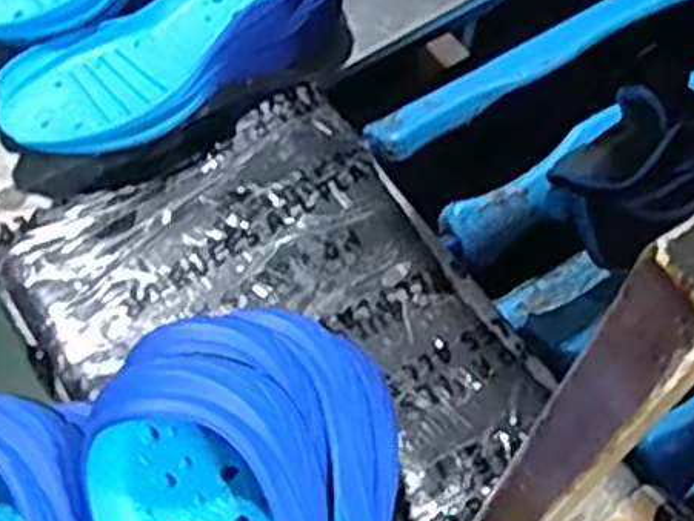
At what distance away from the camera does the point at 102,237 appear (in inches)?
23.05

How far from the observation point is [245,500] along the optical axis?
33.3 centimetres

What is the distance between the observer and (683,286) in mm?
225

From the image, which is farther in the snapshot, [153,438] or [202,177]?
[202,177]

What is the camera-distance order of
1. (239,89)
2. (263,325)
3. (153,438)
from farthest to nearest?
(239,89) → (263,325) → (153,438)

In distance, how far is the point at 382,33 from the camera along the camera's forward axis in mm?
675

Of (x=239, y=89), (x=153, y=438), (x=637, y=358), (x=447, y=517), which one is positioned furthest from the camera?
(x=239, y=89)

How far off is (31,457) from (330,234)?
28.3 cm

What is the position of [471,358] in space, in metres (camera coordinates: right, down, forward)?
(0.071, 0.056, 0.560)

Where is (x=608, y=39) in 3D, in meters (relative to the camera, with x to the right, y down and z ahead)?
(0.201, -0.170, 0.750)

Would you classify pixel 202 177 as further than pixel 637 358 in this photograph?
Yes

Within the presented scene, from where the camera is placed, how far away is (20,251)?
0.58m

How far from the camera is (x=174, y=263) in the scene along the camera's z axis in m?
0.58

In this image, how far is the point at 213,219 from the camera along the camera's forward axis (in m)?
0.59

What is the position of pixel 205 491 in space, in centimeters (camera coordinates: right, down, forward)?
(-4.8, 7.8, 33.4)

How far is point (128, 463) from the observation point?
1.084 feet

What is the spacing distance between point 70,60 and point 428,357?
28.7cm

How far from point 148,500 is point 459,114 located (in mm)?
447

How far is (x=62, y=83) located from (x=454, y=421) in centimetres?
31.3

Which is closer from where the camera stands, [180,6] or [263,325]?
[263,325]

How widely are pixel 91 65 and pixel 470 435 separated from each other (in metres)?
0.32

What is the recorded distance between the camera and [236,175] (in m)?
0.61

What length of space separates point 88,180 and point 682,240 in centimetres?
45.3
